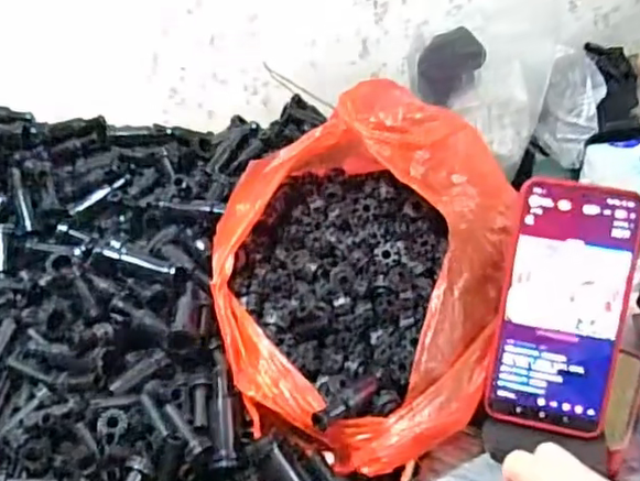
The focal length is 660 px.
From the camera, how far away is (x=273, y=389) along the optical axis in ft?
1.468

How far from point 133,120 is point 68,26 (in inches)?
4.44

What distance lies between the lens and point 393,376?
1.473 ft

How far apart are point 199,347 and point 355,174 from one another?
21.9 cm

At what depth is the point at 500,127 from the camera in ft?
2.178

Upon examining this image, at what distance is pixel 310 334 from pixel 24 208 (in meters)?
0.331

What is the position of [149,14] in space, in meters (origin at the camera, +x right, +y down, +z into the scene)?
(-0.173, -0.229, 0.666)

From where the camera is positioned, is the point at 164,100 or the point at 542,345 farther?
the point at 164,100

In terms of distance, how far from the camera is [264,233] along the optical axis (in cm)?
53.2

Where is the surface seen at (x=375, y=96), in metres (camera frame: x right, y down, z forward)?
(0.044, -0.116, 0.532)

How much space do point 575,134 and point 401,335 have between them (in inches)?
13.00

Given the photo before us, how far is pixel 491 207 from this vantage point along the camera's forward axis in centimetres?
47.6

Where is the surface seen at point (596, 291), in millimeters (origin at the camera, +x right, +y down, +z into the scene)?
(179, 33, 432)

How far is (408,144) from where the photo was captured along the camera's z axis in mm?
478

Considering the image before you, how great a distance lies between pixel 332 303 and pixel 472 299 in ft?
0.332

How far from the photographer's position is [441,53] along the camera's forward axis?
23.95 inches

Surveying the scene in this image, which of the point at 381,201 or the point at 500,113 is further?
the point at 500,113

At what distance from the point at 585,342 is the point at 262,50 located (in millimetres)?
443

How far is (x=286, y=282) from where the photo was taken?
513 millimetres

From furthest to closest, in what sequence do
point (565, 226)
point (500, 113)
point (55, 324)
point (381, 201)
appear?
point (500, 113) → point (381, 201) → point (55, 324) → point (565, 226)

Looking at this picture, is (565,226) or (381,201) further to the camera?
(381,201)

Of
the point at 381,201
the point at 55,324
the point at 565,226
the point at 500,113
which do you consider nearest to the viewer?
the point at 565,226

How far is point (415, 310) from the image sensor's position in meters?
0.480
